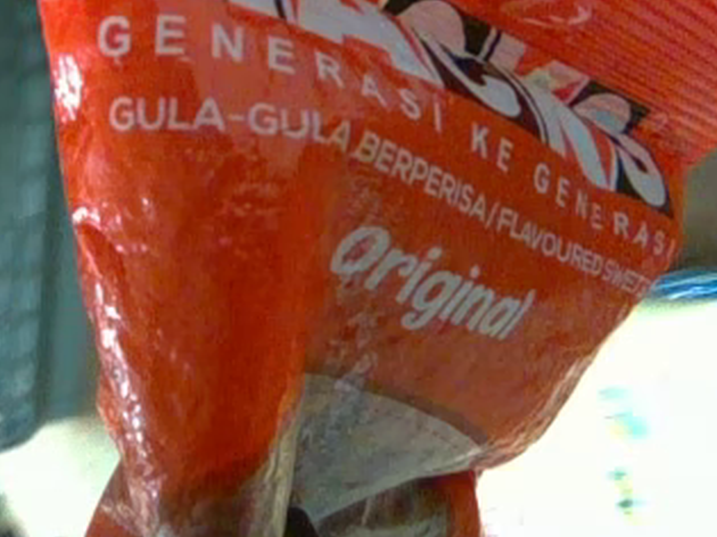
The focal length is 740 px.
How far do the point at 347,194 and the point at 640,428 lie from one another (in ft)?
0.471

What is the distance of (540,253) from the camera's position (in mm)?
104

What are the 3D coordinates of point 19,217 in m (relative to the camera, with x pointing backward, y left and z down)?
(-0.474, 0.231, -0.035)

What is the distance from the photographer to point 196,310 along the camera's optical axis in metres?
0.067

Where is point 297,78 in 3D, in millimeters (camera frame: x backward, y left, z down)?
(-76, 6, -19)

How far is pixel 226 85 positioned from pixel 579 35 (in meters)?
0.063

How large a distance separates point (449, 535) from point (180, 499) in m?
0.060

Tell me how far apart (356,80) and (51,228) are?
473 millimetres

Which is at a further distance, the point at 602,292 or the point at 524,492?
the point at 524,492

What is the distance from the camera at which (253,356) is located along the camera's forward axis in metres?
0.069

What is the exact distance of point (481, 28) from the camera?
0.106m

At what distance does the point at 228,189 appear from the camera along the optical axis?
0.225 feet

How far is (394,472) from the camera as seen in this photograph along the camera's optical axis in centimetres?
10.4

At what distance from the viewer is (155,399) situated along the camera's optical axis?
0.066 metres

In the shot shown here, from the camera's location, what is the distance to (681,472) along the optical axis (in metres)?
0.191

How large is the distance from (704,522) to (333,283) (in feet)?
0.494

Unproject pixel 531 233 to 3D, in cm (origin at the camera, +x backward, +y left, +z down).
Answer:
(-10.2, -2.2, -0.5)

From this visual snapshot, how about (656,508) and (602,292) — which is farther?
(656,508)

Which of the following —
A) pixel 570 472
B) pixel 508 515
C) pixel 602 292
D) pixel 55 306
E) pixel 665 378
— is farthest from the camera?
pixel 55 306

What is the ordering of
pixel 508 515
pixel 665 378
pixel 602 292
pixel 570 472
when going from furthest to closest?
pixel 508 515
pixel 570 472
pixel 665 378
pixel 602 292

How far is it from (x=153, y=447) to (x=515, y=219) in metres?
0.056

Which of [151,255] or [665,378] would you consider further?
[665,378]

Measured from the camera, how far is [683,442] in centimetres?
18.9
